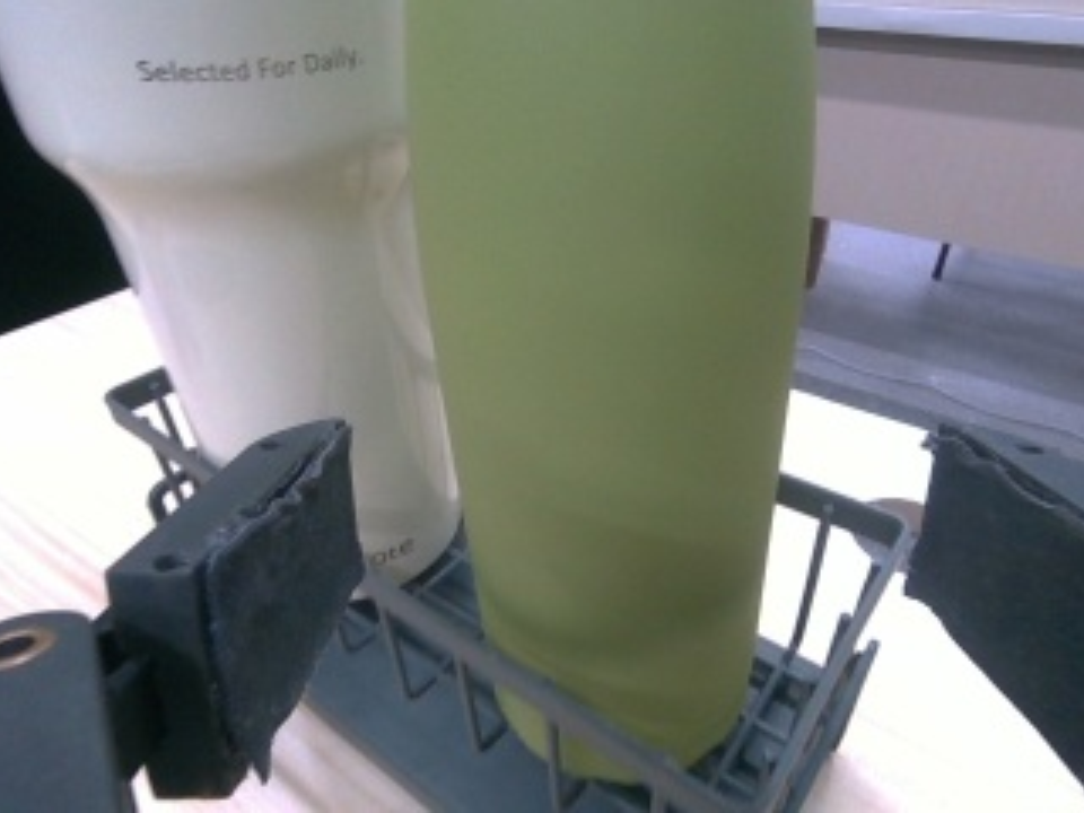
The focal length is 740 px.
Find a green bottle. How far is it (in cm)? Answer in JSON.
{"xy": [611, 113], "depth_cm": 9.8}
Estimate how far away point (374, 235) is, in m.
0.18
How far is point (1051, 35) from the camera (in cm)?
118.8
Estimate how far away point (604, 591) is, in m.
0.14
